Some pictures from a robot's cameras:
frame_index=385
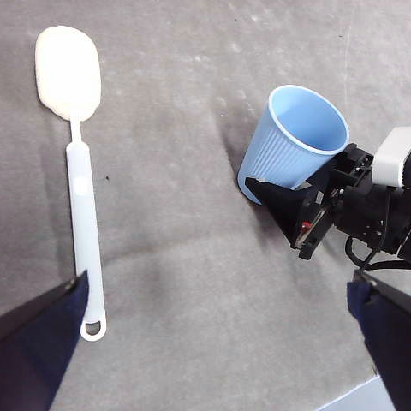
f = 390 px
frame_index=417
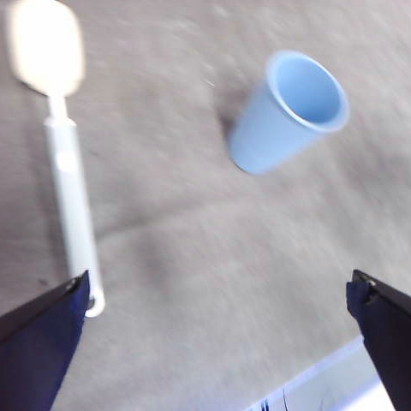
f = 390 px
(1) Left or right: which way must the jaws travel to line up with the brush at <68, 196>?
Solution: left
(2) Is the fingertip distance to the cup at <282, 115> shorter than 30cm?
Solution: yes
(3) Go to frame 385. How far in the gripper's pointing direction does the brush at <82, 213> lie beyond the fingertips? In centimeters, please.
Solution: 18
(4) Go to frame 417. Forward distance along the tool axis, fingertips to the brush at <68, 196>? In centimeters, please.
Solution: 18
